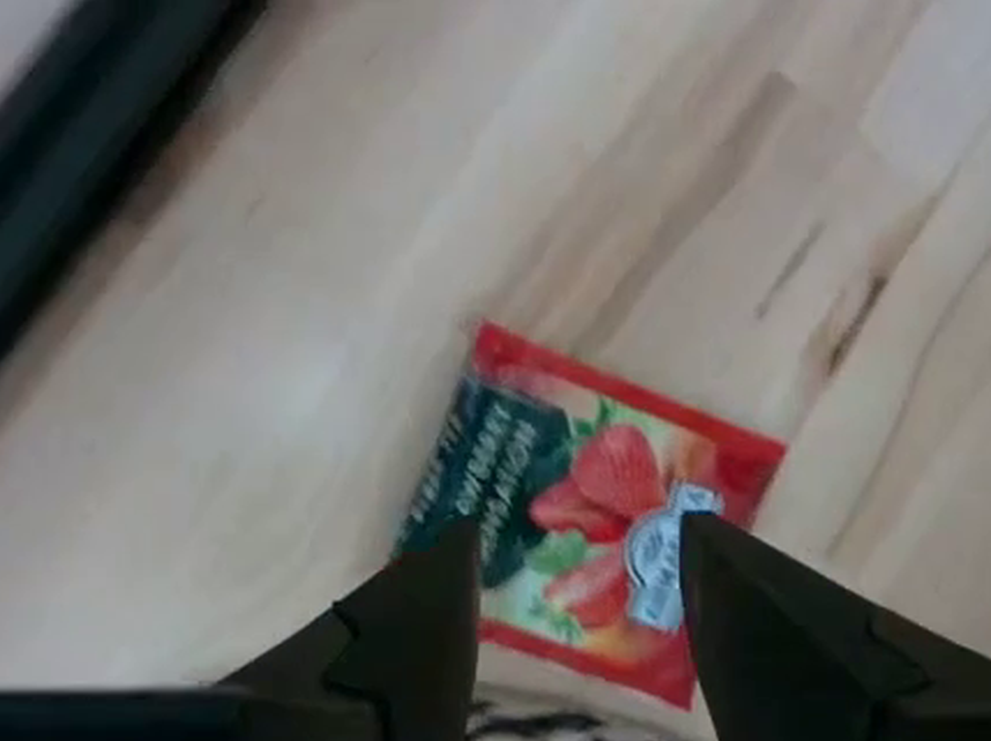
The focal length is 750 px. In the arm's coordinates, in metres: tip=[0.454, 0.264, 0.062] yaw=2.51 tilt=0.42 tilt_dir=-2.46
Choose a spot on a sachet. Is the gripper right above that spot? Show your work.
Sachet: pixel (594, 492)
Going straight down, the gripper lands at: (537, 522)
Error right in the image ≈ 0.013 m
Error up in the image ≈ 0.006 m
Image right, in the arm's axes = (cos(yaw), sin(yaw)) = (cos(2.51), sin(2.51)) = (-0.807, 0.590)
Image up, in the arm's axes = (-sin(yaw), cos(yaw)) = (-0.590, -0.807)
Move = error right × image right + error up × image up = 0.013 × (-0.807, 0.590) + 0.006 × (-0.590, -0.807) = (-0.014, 0.003) m
Target = tip + move = (0.454, 0.264) + (-0.014, 0.003) = (0.440, 0.267) m
Distance to move = √((-0.014)² + 0.003²) = 0.014 m
Lined up (within 0.02 m)? 0.014 < 0.02, so yes
